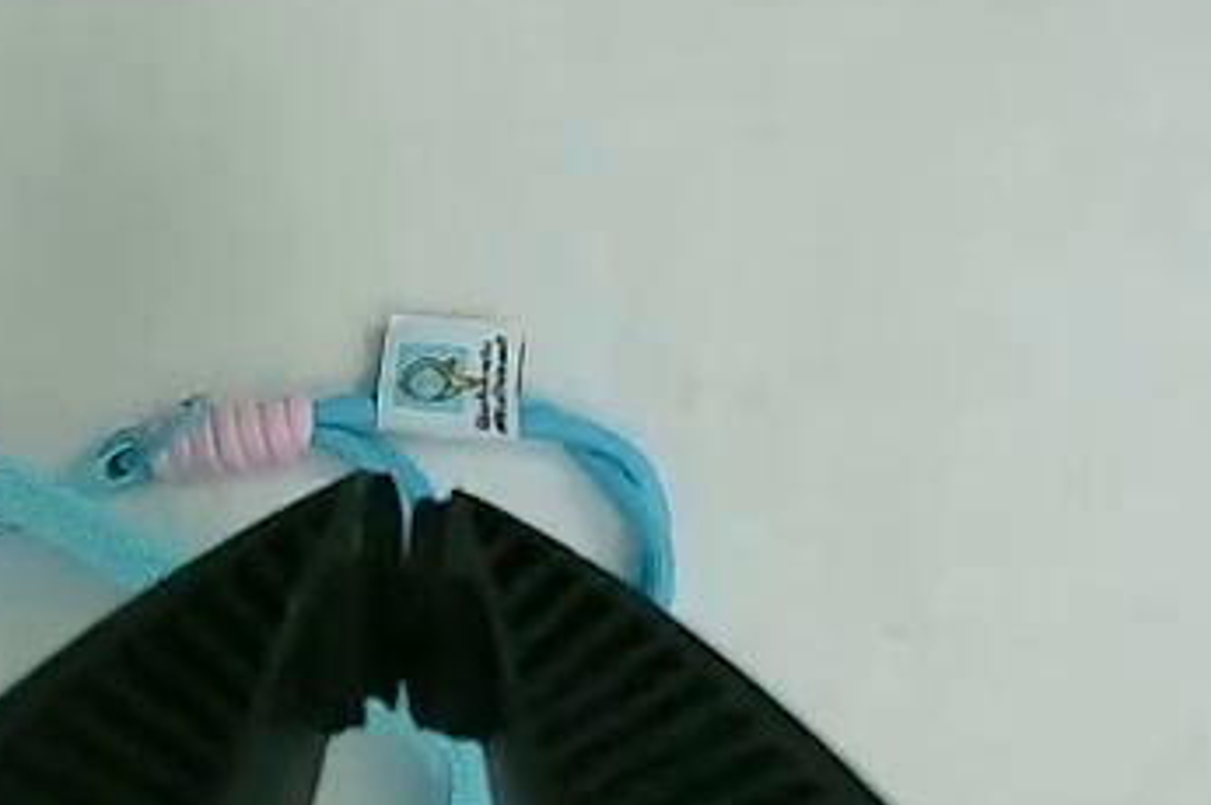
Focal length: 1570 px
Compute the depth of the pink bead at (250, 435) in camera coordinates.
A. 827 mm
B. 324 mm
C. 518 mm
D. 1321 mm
B. 324 mm
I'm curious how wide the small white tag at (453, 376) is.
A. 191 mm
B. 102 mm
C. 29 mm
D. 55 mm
C. 29 mm
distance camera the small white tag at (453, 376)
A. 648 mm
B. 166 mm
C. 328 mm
C. 328 mm
